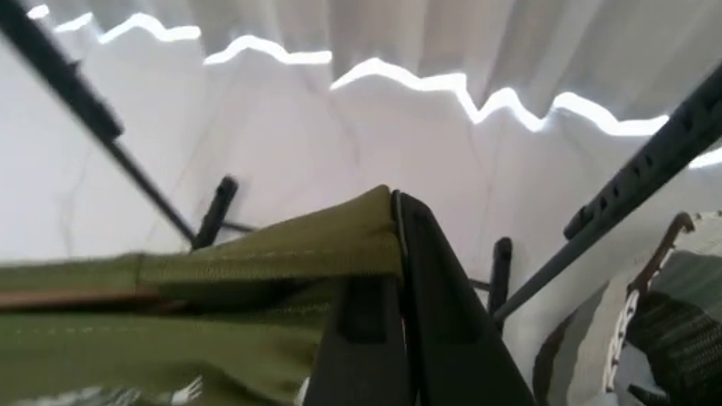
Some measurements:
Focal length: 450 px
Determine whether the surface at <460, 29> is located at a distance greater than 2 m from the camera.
No.
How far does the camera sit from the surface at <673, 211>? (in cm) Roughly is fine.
113 cm.
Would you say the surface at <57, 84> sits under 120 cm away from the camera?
Yes.
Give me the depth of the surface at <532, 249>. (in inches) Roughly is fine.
43 in.
